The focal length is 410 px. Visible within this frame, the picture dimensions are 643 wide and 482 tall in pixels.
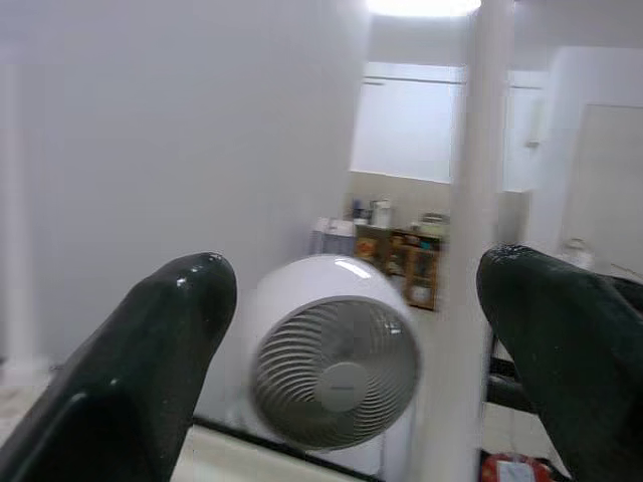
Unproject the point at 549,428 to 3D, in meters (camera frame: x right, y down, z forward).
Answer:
(0.042, 0.035, 0.076)

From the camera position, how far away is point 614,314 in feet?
0.21

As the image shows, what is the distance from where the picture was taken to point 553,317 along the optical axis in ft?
0.24

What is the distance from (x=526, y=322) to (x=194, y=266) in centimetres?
6.8

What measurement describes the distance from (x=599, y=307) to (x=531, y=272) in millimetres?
16

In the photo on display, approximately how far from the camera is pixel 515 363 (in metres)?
0.09

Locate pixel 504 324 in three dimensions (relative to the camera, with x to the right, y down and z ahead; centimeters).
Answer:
(3.9, 1.9, 8.9)

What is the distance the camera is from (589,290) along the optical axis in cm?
6.9

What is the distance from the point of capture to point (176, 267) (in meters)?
0.08

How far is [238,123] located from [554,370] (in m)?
0.85

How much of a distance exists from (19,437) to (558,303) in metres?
0.09

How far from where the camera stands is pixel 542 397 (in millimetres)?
77

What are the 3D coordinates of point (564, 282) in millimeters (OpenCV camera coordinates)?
(42, 8, 72)

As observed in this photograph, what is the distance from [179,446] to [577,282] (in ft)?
0.25

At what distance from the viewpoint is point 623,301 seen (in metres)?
0.07

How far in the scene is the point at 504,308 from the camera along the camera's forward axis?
90 millimetres

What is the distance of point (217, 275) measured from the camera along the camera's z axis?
0.287ft
